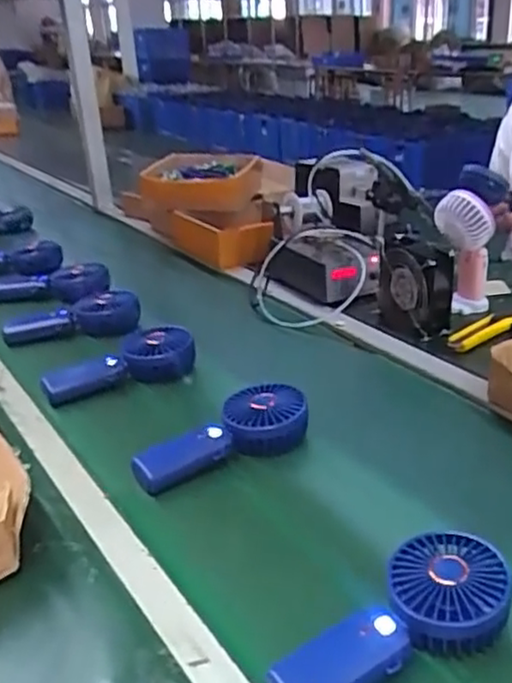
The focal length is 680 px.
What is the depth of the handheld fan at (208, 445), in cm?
69.3
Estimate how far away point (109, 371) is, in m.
0.803
